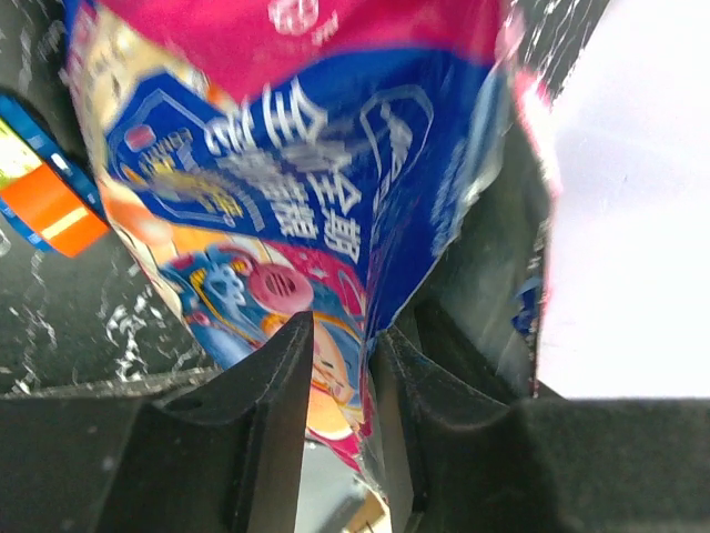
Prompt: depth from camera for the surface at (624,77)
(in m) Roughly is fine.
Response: Somewhere near 0.70 meters.

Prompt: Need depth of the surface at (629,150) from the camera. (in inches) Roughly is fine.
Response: I'd say 27 inches.

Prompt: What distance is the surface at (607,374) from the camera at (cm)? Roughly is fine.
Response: Maybe 70 centimeters.

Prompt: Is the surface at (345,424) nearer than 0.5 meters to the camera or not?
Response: yes

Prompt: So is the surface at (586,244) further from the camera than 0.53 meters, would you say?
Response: yes

